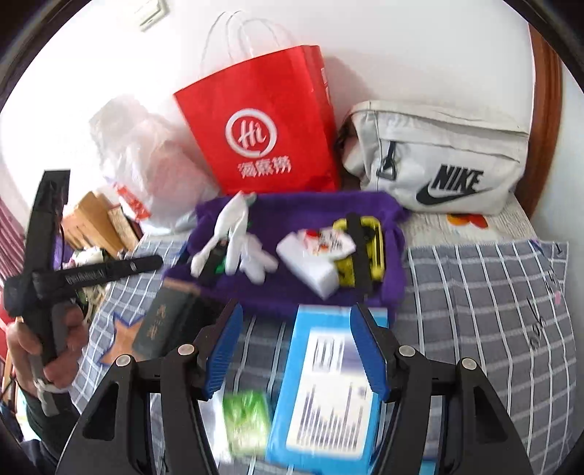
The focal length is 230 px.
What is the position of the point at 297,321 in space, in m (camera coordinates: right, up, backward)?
(0.001, -0.071, -0.211)

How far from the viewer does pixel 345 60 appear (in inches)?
11.29

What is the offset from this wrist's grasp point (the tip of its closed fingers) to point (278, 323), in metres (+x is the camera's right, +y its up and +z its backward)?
(-0.024, -0.058, -0.144)

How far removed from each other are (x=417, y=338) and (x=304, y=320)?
0.135 meters

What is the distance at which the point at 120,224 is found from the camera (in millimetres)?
718

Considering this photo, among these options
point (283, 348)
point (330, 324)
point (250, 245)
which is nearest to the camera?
point (330, 324)

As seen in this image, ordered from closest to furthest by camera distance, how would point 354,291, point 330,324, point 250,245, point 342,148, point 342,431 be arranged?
point 342,431, point 330,324, point 354,291, point 250,245, point 342,148

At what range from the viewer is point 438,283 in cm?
25.0

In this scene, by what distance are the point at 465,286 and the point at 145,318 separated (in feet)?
1.435

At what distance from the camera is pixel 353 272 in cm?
26.8

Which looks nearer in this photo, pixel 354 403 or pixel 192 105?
pixel 354 403

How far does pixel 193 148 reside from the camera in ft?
1.526

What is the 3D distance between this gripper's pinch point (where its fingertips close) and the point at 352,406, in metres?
0.104

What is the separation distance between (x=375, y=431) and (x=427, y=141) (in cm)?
34.9

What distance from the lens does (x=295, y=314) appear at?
247mm

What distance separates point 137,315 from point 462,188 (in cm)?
60.0

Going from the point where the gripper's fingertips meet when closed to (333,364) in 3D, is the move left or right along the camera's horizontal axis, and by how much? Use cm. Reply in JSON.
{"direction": "right", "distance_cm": 3.0}

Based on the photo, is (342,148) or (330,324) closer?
(330,324)

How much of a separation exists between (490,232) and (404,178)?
18.2 cm

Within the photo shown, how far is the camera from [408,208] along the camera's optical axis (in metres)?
0.332

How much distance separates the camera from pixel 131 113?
25.3 centimetres

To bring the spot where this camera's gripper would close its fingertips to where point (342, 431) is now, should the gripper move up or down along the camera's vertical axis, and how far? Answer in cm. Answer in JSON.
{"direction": "down", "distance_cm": 11.0}

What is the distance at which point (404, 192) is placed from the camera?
0.317 meters

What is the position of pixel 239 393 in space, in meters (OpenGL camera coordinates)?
(-0.063, -0.158, -0.205)

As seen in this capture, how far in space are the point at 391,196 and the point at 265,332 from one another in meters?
0.272

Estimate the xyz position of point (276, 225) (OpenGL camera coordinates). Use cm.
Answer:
(-3.5, 4.1, -38.8)

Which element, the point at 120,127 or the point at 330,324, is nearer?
the point at 330,324
